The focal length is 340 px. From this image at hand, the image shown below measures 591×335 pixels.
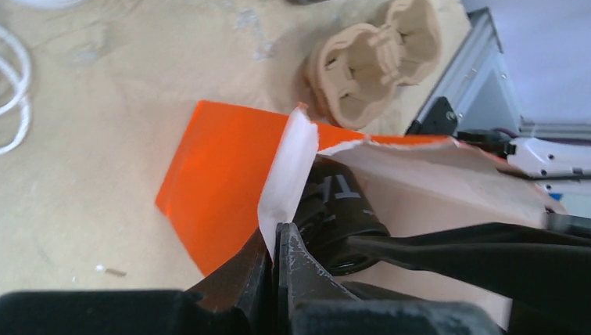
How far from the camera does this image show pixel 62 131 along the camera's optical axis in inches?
10.76

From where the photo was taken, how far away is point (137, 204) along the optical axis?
0.31 meters

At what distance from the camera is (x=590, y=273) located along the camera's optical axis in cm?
8.5

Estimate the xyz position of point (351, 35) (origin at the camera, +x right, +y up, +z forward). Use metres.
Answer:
(0.060, 0.141, 0.361)

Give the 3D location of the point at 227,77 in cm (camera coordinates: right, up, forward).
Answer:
(-7.1, 9.3, 34.9)

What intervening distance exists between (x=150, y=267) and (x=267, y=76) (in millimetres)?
234

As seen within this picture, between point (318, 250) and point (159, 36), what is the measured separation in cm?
24.9

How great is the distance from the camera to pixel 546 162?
37.4cm

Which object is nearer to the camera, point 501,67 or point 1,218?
point 1,218

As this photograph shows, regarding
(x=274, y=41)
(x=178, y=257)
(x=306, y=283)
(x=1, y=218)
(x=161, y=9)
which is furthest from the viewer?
(x=274, y=41)

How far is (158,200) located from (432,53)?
0.39m

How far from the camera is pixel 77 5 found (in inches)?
10.55

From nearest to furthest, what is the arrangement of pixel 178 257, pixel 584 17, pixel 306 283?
pixel 306 283, pixel 178 257, pixel 584 17

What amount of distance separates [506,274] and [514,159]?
348mm

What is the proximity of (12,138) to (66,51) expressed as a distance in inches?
3.14

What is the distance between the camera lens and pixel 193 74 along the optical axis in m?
0.33

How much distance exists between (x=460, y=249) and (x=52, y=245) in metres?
0.31

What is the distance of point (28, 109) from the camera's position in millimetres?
257

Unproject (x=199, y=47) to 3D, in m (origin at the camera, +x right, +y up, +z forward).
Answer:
(-0.094, 0.117, 0.329)

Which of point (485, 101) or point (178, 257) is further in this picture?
point (485, 101)

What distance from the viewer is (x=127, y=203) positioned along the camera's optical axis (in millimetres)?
308

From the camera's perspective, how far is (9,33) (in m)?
0.25

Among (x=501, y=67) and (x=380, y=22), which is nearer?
(x=380, y=22)
